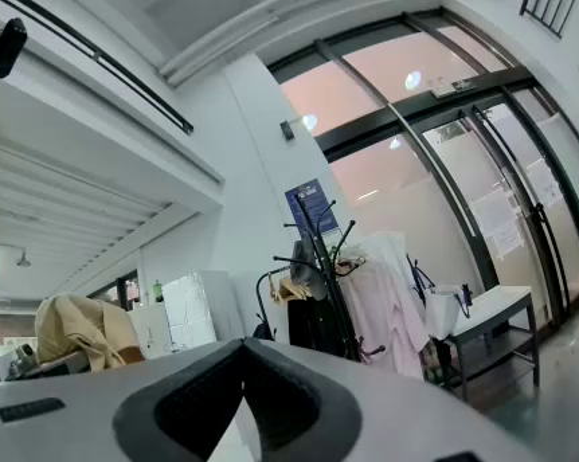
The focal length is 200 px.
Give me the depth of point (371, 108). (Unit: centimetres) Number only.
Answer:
206.5
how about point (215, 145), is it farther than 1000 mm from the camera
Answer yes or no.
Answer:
Yes
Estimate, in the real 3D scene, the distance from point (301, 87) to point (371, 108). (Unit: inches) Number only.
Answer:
37.9
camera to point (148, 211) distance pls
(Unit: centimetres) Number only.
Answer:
189.0
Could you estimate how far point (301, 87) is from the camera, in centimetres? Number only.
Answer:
240.7
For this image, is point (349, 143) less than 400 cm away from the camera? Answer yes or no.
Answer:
Yes
